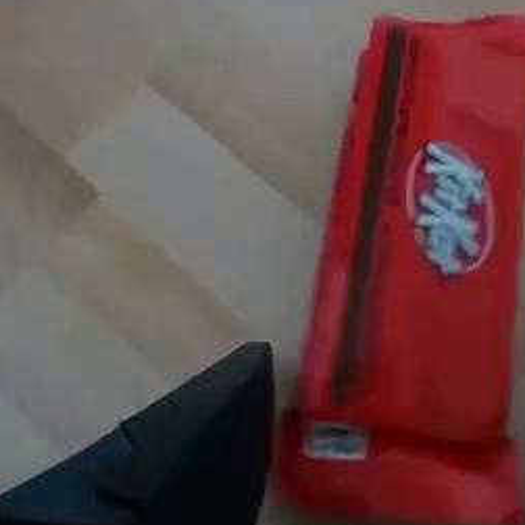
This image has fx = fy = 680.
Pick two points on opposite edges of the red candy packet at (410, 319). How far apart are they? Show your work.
True size ≈ 8.3 cm
Edges: (400, 520), (427, 23)
Size in pixels = √((427 − 400)² + (520 − 23)²) = 498 px
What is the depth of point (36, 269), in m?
0.123
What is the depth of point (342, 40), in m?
0.138
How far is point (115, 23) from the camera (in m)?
0.143
